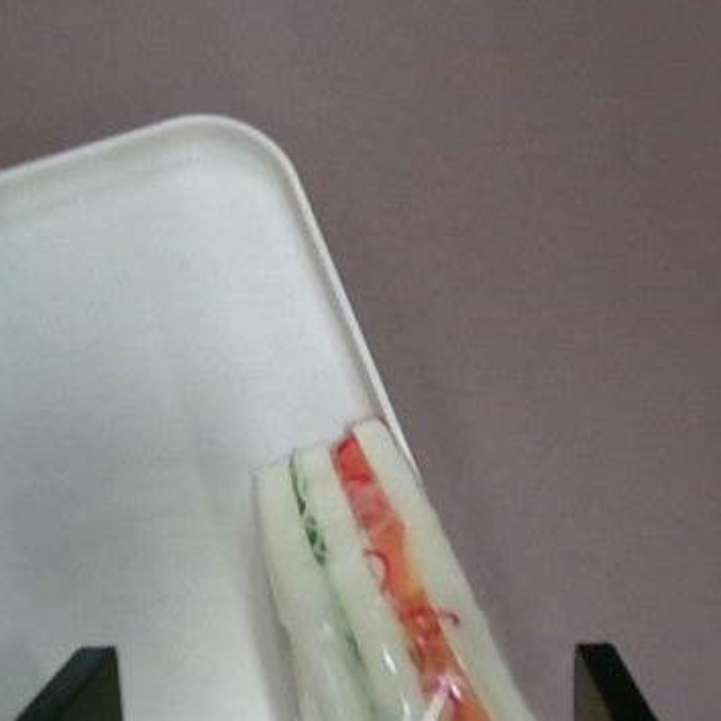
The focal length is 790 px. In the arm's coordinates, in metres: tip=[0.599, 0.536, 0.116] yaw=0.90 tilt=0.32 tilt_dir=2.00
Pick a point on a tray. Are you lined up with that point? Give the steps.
Tray: at (25, 377)
Going straight down, the gripper lands at: (335, 610)
Error right in the image ~ -0.102 m
Error up in the image ~ 0.074 m
Image right, in the arm's axes = (cos(yaw), sin(yaw)) = (cos(0.90), sin(0.90)) = (0.622, 0.783)
Image up, in the arm's axes = (-sin(yaw), cos(yaw)) = (-0.783, 0.622)
Move = error right * image right + error up * image up = -0.102 * (0.622, 0.783) + 0.074 * (-0.783, 0.622) = (-0.121, -0.034) m
New position = tip + move = (0.599, 0.536) + (-0.121, -0.034) = (0.478, 0.502) m
Distance to move = sqrt((-0.121)**2 + (-0.034)**2) = 0.126 m
Lined up (within 0.02 m)? 0.126 >= 0.02, so no
